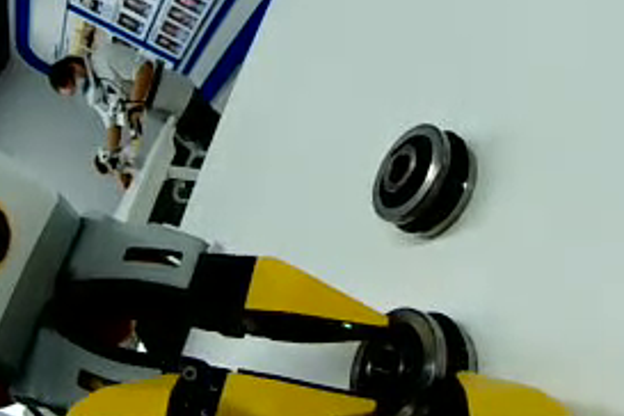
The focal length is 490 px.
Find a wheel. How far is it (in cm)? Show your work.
Pixel: (424, 174)
Endpoints: (396, 225), (455, 135)
Size in the image = √((455 − 396)² + (225 − 135)²) = 108 px
Actual size ≈ 4.0 cm
Depth = focal length × actual size ÷ size in the image = 490 × 4.0 ÷ 108 = 18.1 cm
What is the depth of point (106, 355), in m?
0.145
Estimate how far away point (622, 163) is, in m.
0.118
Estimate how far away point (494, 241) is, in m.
0.152
